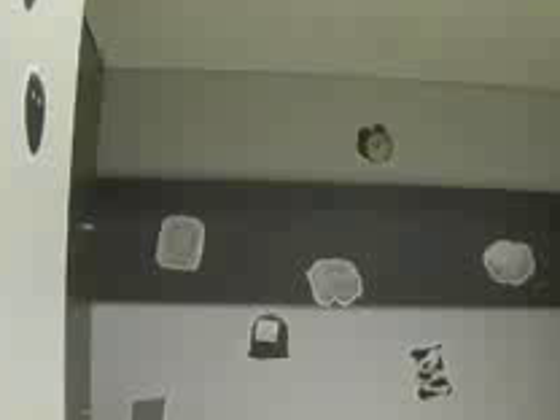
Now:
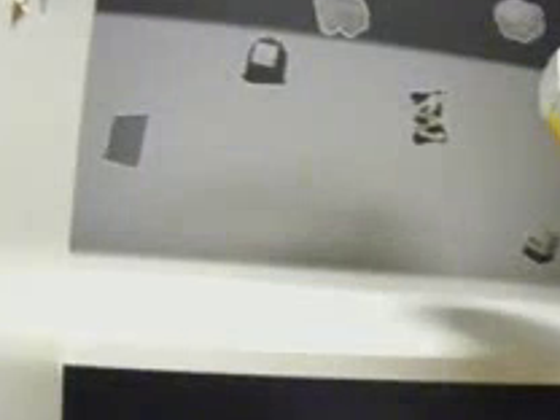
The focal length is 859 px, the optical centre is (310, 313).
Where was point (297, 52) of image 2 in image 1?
[297, 325]
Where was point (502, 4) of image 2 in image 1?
[490, 248]
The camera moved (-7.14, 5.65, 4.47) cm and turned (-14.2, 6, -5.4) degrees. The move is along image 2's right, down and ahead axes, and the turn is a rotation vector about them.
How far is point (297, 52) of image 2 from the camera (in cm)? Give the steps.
In image 1: (297, 325)
Lens distortion: too large to triangulate
Depth ≈ 66.9 cm
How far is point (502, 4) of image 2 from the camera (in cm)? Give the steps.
In image 1: (490, 248)
Lens distortion: too large to triangulate
Depth ≈ 68.6 cm
